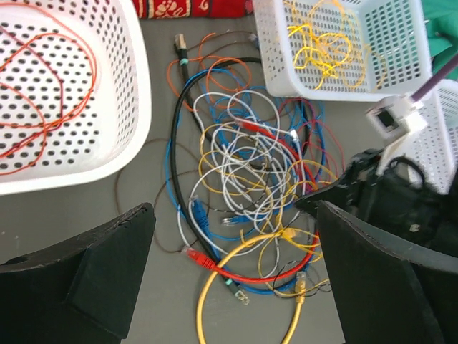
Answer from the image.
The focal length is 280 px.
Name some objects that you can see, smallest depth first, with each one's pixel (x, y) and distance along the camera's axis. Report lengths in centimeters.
1. white plastic basket: [113, 127], 33.3 cm
2. blue ethernet cable: [199, 212], 36.4 cm
3. white plastic basket: [436, 150], 53.7 cm
4. white plastic basket: [391, 37], 55.5 cm

